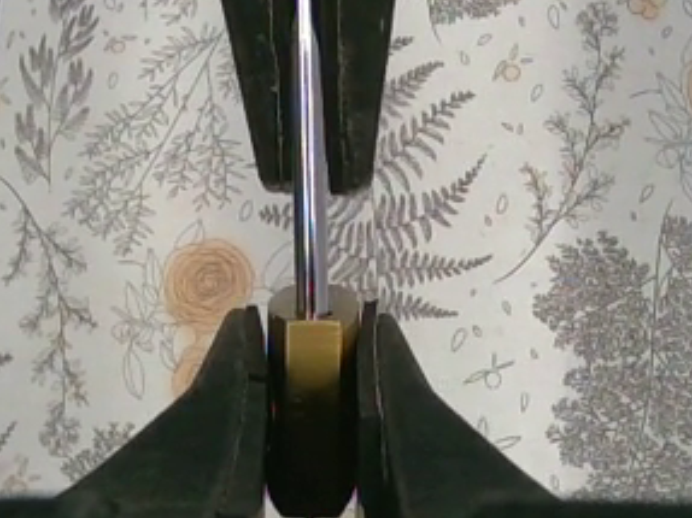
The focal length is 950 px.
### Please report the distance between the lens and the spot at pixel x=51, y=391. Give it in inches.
15.9 in.

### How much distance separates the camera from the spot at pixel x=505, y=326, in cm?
38.9 cm.

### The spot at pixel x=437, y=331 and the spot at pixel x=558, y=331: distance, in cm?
4.8 cm.

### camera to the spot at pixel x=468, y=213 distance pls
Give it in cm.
39.9 cm.

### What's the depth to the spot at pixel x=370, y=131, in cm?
12.8 cm.

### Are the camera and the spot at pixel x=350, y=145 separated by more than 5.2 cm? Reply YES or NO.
YES.

